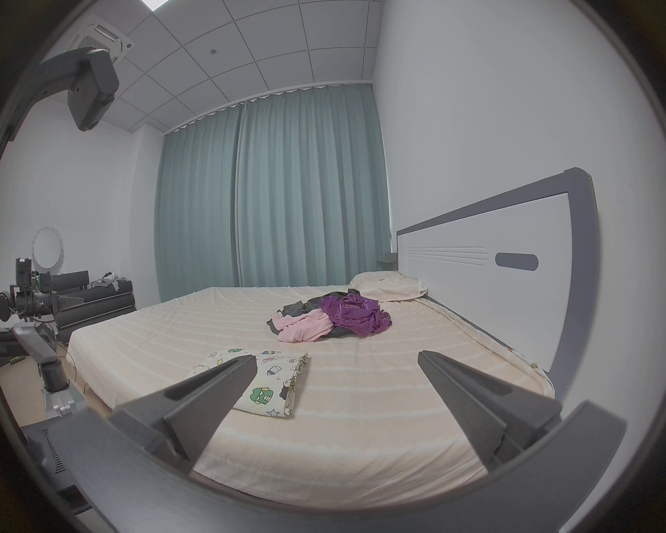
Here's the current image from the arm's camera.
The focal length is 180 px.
* **the surface at (358,169) depth:** 1.83 m
* **depth at the surface at (369,160):** 1.82 m
* **the surface at (353,254) depth (from camera):** 1.93 m
* **straight-line distance the surface at (358,169) to the surface at (494,310):** 1.87 m
* **depth of the surface at (395,324):** 0.71 m
* **the surface at (209,152) compared to the surface at (494,310), nearer:** the surface at (494,310)
* **estimated depth of the surface at (271,284):** 1.98 m
